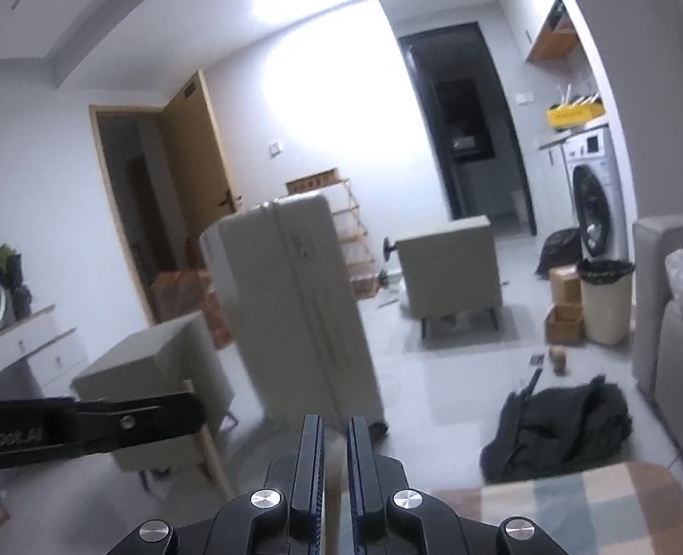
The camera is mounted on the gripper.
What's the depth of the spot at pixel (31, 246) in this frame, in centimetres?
around 156.6 centimetres
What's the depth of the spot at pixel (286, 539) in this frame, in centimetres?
around 6.2 centimetres
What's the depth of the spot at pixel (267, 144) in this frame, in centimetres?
around 280.2 centimetres
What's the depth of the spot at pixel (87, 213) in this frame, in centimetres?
around 203.4 centimetres
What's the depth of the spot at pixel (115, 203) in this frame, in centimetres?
around 229.5 centimetres
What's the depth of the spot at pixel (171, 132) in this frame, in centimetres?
around 278.3 centimetres
